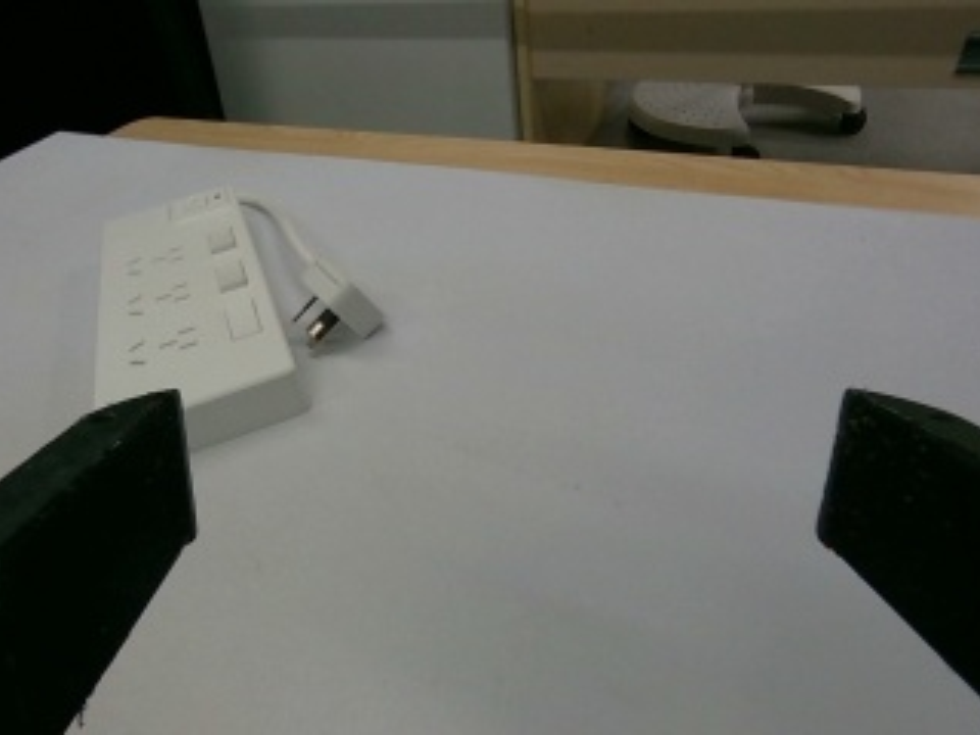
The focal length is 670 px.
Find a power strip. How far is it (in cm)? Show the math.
Position in the image: (188, 326)
Edge pixels: (95, 354), (269, 296)
Span in the image = √((269 − 95)² + (354 − 296)²) = 183 px
Actual span ≈ 8.4 cm
Distance from the camera = focal length × actual span / span in the image = 670 × 8.4 / 183 = 30.8 cm
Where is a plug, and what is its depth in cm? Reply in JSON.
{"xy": [347, 304], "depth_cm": 30.9}
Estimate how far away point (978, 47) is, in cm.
110.7
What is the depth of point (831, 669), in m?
0.183
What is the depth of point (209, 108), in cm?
164.4
